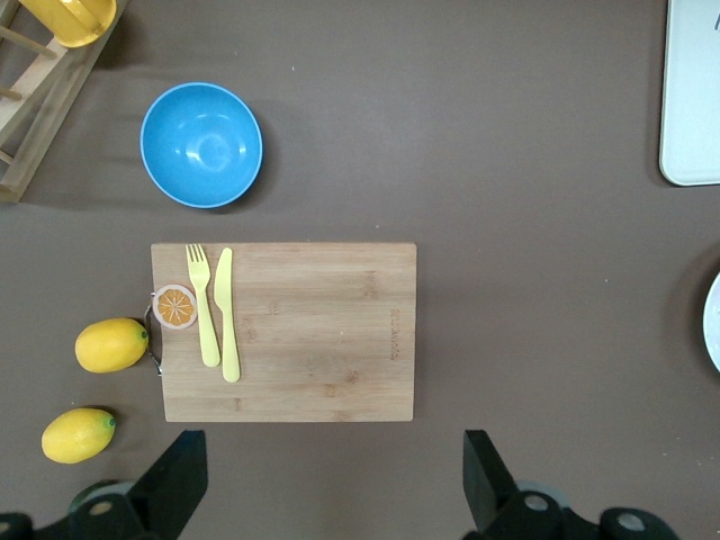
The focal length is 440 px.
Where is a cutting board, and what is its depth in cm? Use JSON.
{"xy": [287, 332], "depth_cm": 55.7}
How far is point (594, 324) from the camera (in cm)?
57.3
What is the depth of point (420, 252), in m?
0.555
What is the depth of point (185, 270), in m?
0.541
